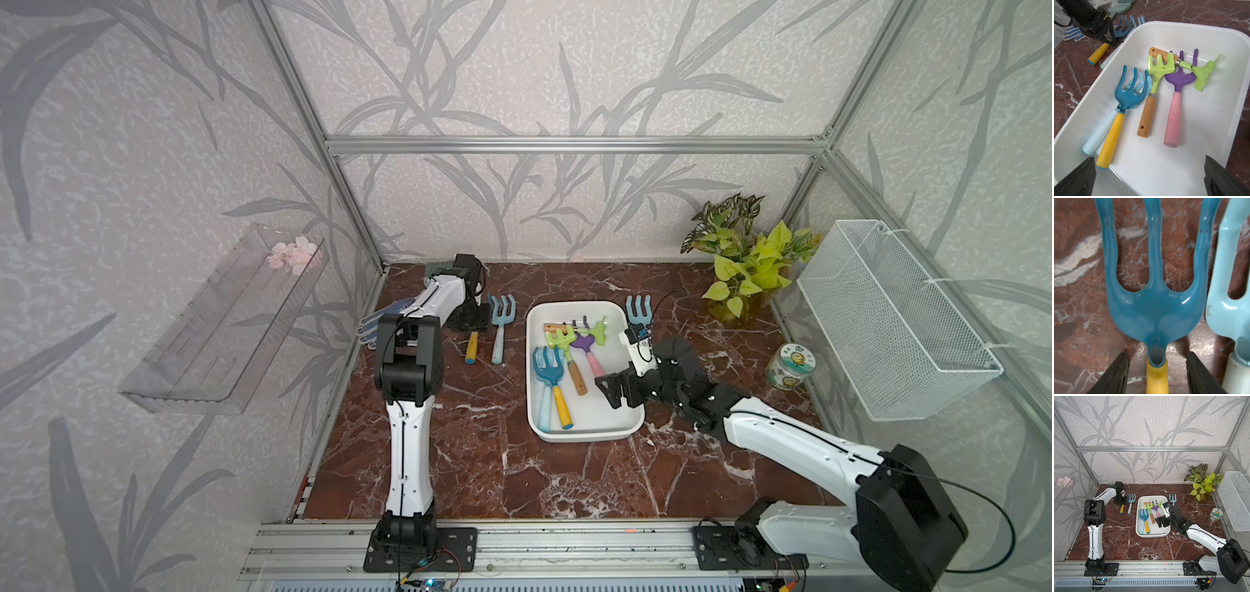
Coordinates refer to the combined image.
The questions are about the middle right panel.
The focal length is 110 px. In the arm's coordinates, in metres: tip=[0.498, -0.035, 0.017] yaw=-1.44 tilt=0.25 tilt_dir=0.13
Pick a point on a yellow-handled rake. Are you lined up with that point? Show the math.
Yellow-handled rake: at (1154, 308)
Going straight down, the gripper lands at: (1157, 357)
Gap right in the picture ≈ -0.001 m
Gap up in the picture ≈ 0.045 m
Picture right, in the arm's axes = (cos(yaw), sin(yaw)) = (cos(-1.44), sin(-1.44)) = (0.130, -0.991)
Picture up, in the arm's axes = (-sin(yaw), cos(yaw)) = (0.991, 0.130)
Move = gap right × picture right + gap up × picture up = -0.001 × (0.130, -0.991) + 0.045 × (0.991, 0.130) = (0.044, 0.007) m
Goal = tip + move = (0.498, -0.035) + (0.044, 0.007) = (0.542, -0.028) m
Length of the move = √(0.044² + 0.007²) = 0.045 m
Lined up (within 0.02 m)? 0.045 ≥ 0.02, so no
